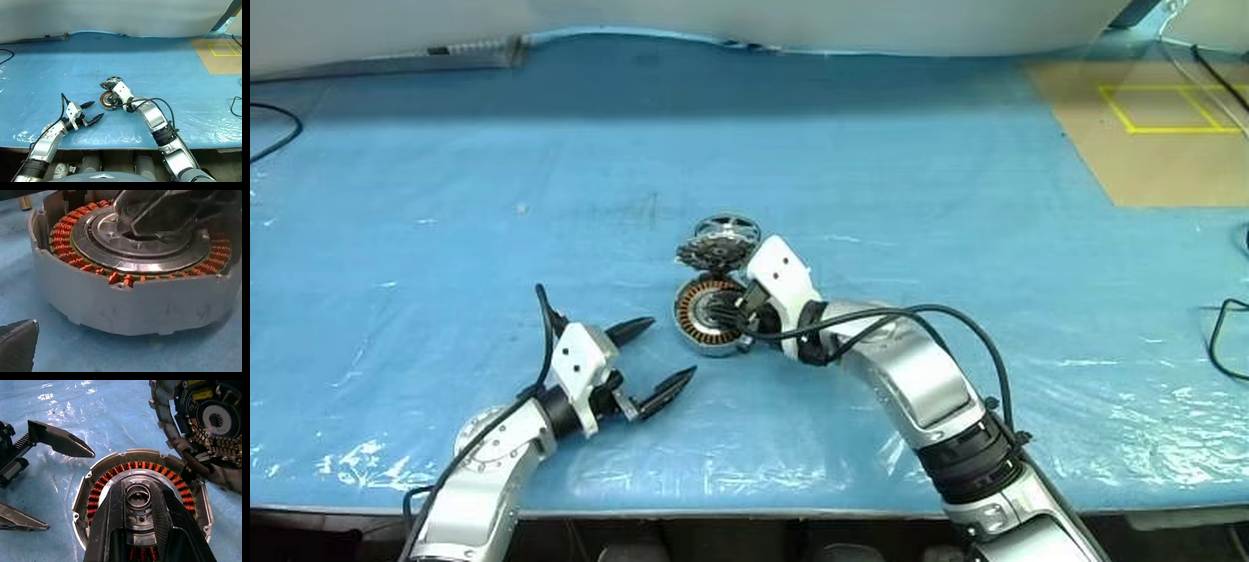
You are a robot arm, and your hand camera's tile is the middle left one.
**Camera distance of pixel (23,299)? Reply in plain English.**
5.9 inches or so.

**Where along the depth axis is the housing located at (131,291), counting from the camera? Reply in plain English.**
I'd say 4.4 inches.

**At what distance from the camera does pixel (154,205) appear? Reply in plain English.**
5.2 inches or so.

**What's the z-distance of pixel (2,256) from the camera? Reply in plain English.**
That's 7.0 inches.

